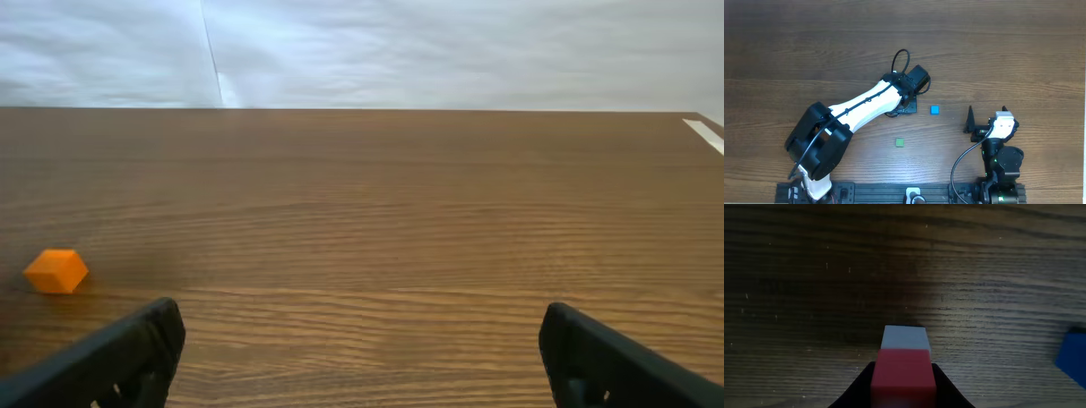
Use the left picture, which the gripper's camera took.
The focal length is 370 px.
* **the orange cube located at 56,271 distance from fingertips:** 315 millimetres
